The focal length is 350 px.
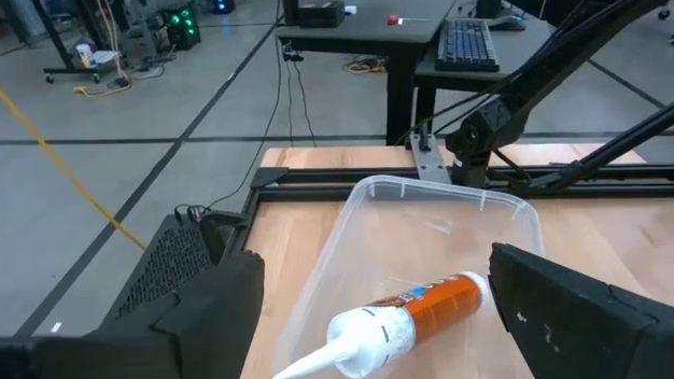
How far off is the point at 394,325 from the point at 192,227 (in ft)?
2.652

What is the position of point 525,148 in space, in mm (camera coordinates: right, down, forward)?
(383, -84, 699)

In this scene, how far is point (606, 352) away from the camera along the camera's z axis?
0.205 ft

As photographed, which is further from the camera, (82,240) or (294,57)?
(82,240)

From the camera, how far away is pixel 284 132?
2.557 m

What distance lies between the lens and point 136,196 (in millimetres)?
2035

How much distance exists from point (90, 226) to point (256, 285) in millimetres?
2163

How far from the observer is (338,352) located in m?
0.249

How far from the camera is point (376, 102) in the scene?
9.420 ft

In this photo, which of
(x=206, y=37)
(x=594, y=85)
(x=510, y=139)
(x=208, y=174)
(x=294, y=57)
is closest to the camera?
(x=510, y=139)

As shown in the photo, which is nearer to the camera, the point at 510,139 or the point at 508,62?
the point at 510,139

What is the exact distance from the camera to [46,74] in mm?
3776

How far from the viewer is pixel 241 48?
421.6cm

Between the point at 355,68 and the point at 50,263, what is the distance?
9.520 feet

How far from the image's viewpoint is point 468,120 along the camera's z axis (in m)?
0.520

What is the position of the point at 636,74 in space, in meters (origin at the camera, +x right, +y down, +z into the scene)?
(2.642, -1.010, 3.017)

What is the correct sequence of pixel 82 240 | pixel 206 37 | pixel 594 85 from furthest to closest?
pixel 206 37 → pixel 594 85 → pixel 82 240

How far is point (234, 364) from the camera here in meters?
0.082

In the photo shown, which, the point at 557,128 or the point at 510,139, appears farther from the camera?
the point at 557,128

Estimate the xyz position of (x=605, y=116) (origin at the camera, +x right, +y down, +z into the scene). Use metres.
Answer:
(1.933, -0.523, 2.464)

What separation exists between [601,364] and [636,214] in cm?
64.0

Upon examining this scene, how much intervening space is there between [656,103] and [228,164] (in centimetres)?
315.6

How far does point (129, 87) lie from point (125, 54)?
2.592 feet
